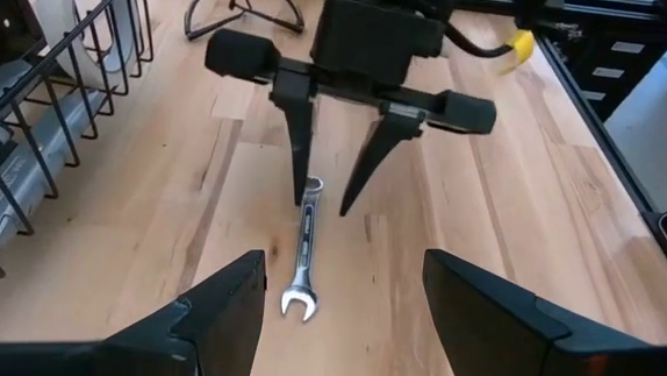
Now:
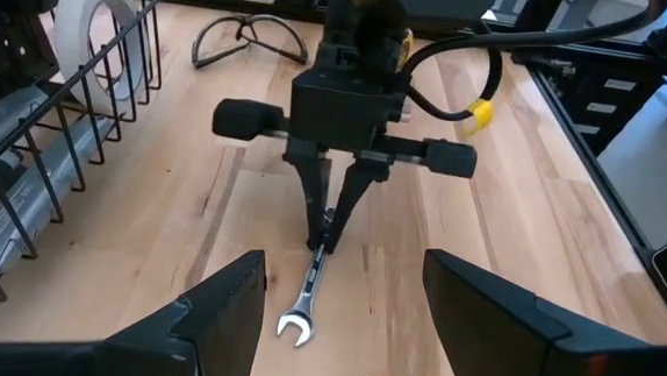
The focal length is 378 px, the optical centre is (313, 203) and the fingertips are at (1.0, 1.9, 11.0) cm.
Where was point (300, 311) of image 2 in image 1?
[303, 287]
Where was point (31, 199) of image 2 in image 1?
[24, 175]
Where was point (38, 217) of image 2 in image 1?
[32, 192]
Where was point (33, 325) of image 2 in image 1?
[32, 301]
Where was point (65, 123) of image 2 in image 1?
[55, 98]
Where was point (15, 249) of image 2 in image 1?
[10, 225]
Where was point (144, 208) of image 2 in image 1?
[141, 183]
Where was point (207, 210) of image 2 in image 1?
[205, 184]
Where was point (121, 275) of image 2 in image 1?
[120, 249]
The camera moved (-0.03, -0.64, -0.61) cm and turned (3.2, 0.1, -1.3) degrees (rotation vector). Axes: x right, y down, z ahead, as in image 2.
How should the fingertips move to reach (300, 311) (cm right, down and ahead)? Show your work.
Same point in image 1: (303, 287)
Lens distortion: small
With the camera's turn undone = (303, 287) rotated by (-3.2, -0.1, 1.3) degrees = (300, 309)
Disparity in y = 309 − 311 = -2 px, too small to triangulate
Depth by eye ≈ 25.7 cm
Right of the camera = (x − centre x) × depth / focal length = (300 − 313) × 25.7 / 378 = -0.9 cm
Down from the camera = (y − centre y) × depth / focal length = (311 − 203) × 25.7 / 378 = 7.3 cm
Offset = (right, down, depth) − fingertips = (-0.9, 7.3, 25.7) − (1.0, 1.9, 11.0) = (-1.9, 5.4, 14.7) cm
Would closing now pinch that exact spot? no
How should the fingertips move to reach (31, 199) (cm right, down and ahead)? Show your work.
Same point in image 1: (24, 175)
Lens distortion: small
With the camera's turn undone = (24, 175) rotated by (-3.2, -0.1, 1.3) degrees = (24, 190)
Disparity in y = 190 − 199 = -9 px, too small to triangulate
Depth by eye ≈ 23.9 cm
Right of the camera ≈ -18.1 cm
Down from the camera ≈ -0.3 cm
Offset = (right, down, depth) − fingertips = (-18.1, -0.3, 23.9) − (1.0, 1.9, 11.0) = (-19.1, -2.2, 12.9) cm
Would closing now pinch that exact spot? no
